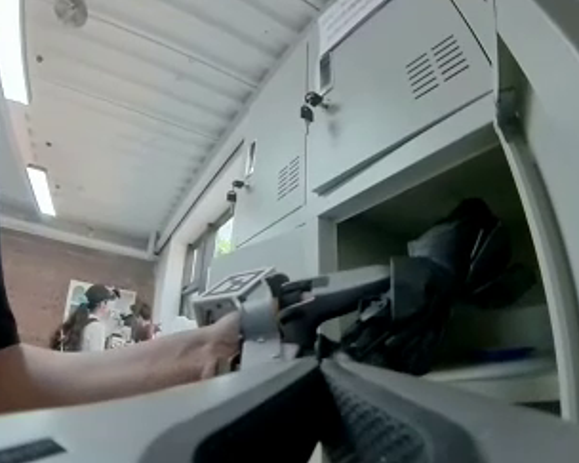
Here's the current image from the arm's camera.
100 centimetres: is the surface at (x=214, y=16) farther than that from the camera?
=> yep
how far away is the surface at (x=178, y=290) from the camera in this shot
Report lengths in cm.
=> 405.9 centimetres
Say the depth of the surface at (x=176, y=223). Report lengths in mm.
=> 3921 millimetres
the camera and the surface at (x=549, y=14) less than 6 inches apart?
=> yep
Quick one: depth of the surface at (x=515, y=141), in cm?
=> 18.0 centimetres
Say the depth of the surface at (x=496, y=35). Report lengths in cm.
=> 12.3 centimetres
